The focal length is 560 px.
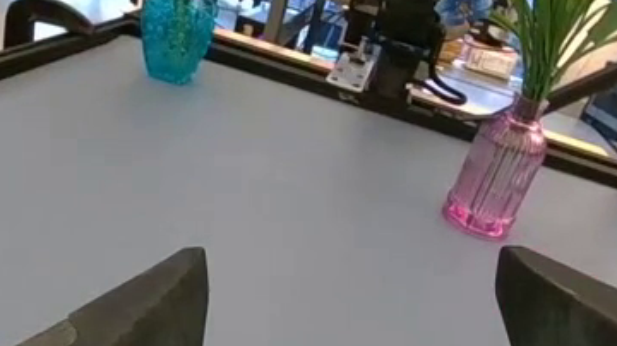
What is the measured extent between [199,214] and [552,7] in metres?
0.304

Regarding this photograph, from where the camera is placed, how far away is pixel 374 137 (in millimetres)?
659

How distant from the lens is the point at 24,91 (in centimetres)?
51.9

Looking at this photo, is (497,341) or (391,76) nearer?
(497,341)

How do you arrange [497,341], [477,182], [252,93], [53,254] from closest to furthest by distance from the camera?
[53,254], [497,341], [477,182], [252,93]

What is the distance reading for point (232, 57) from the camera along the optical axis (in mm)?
753

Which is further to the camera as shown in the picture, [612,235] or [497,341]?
[612,235]

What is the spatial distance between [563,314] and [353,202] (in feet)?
1.365

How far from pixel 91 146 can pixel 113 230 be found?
0.122m

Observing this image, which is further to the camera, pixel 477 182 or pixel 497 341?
pixel 477 182

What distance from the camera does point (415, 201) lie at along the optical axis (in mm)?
537

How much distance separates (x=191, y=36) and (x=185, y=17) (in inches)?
0.88

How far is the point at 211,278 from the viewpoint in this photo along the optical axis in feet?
1.169

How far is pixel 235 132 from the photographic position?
0.569 metres

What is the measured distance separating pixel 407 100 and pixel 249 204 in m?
0.365

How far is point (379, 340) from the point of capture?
0.346 metres

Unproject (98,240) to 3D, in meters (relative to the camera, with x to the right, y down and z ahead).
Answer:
(-0.136, 0.044, 0.357)

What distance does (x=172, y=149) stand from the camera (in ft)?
1.630

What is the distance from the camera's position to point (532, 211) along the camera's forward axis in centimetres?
59.1

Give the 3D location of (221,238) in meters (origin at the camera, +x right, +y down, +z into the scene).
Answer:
(-0.062, 0.047, 0.396)

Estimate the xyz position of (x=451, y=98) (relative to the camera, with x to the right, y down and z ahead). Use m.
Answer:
(0.196, -0.102, 0.767)

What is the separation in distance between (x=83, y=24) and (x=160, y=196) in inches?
13.04

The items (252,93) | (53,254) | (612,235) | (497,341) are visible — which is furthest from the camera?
(252,93)
